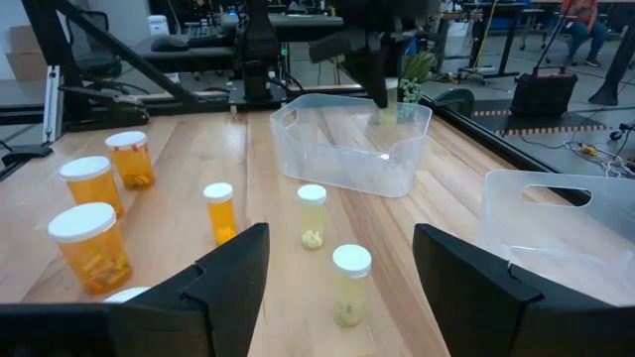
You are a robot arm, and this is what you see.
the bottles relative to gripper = 1.5 cm to the right, then 9.2 cm down, then 9.2 cm forward
